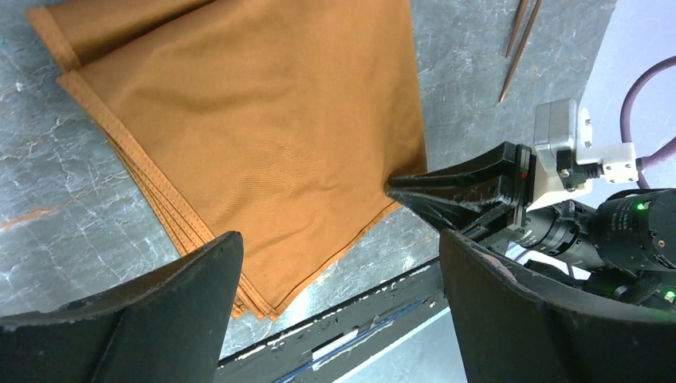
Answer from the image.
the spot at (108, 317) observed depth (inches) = 2.5
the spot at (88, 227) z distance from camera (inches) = 7.8
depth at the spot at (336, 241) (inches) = 13.4
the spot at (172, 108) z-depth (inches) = 8.0
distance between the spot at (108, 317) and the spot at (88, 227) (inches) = 6.7
